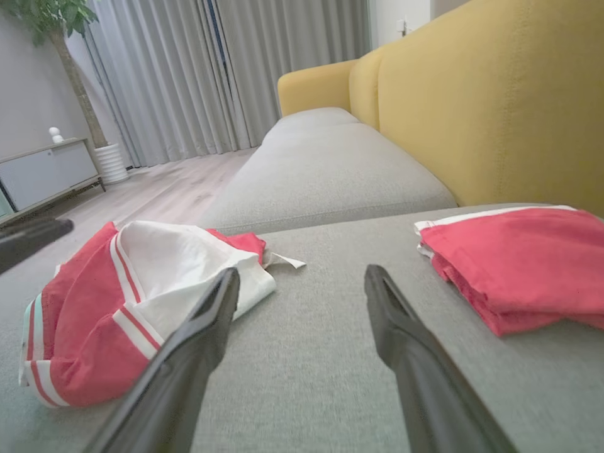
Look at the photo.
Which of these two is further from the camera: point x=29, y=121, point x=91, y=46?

point x=91, y=46

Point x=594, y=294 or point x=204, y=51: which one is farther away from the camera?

point x=204, y=51

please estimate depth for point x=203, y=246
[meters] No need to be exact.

0.3

